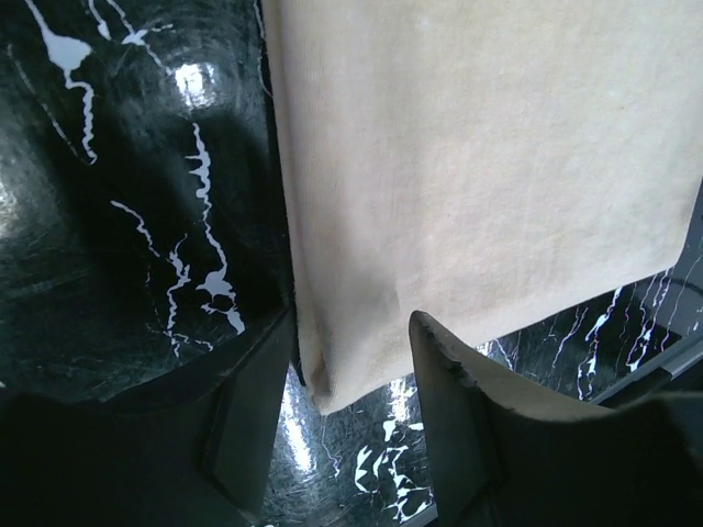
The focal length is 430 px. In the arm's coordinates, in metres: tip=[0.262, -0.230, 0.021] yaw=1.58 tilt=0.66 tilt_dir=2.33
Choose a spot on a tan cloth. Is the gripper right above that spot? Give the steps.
Tan cloth: at (491, 158)
Going straight down, the gripper lands at: (342, 318)
Error right in the image ≈ 0.062 m
Error up in the image ≈ 0.051 m
Image right, in the arm's axes = (cos(yaw), sin(yaw)) = (cos(1.58), sin(1.58)) = (-0.009, 1.000)
Image up, in the arm's axes = (-sin(yaw), cos(yaw)) = (-1.000, -0.009)
Move = error right × image right + error up × image up = 0.062 × (-0.009, 1.000) + 0.051 × (-1.000, -0.009) = (-0.052, 0.062) m
Target = tip + move = (0.262, -0.230) + (-0.052, 0.062) = (0.210, -0.168) m
Length of the move = √((-0.052)² + 0.062²) = 0.081 m
Lined up (within 0.02 m)? 0.081 ≥ 0.02, so no
